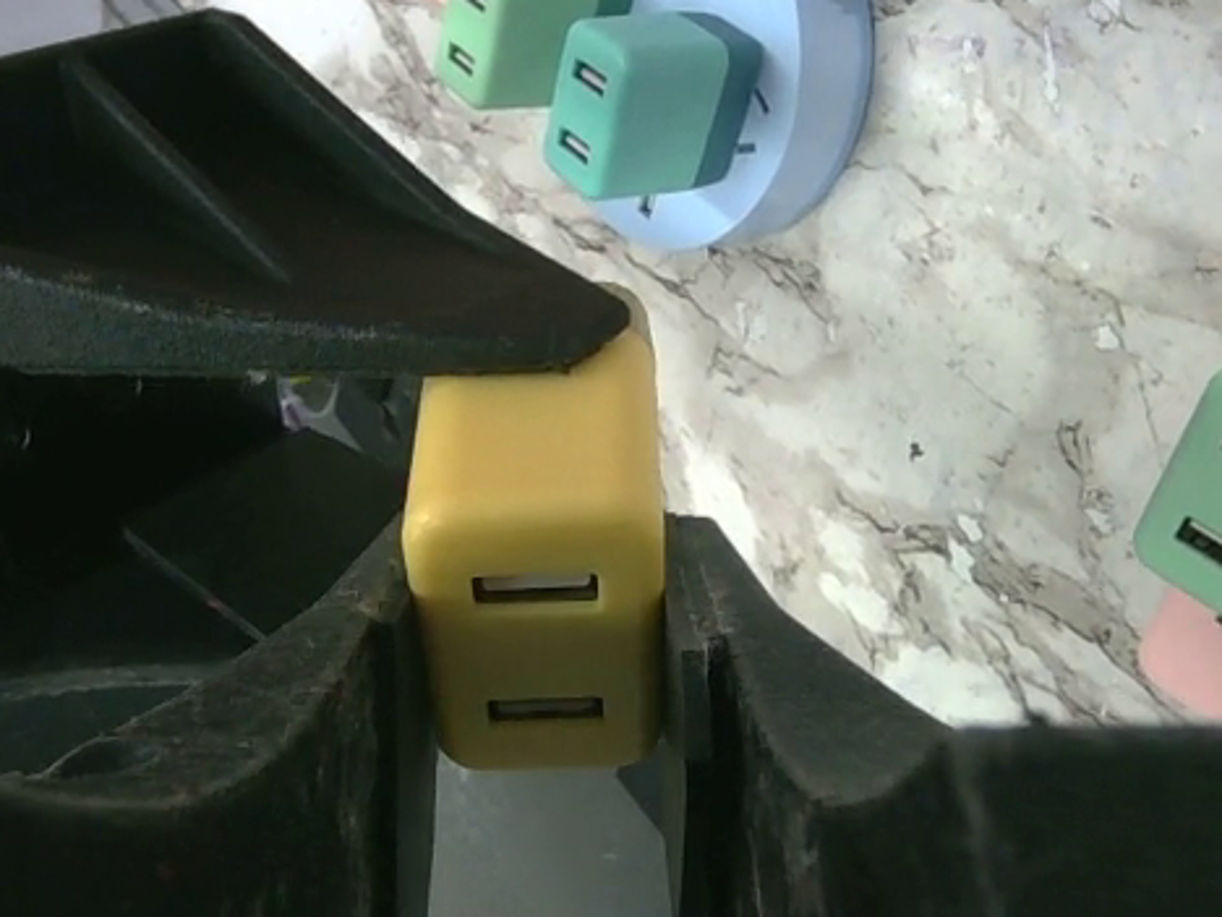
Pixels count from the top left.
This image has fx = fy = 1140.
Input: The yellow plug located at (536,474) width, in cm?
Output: 2.5cm
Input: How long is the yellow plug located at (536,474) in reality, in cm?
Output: 4.2cm
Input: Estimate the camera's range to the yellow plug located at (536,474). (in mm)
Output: 111mm
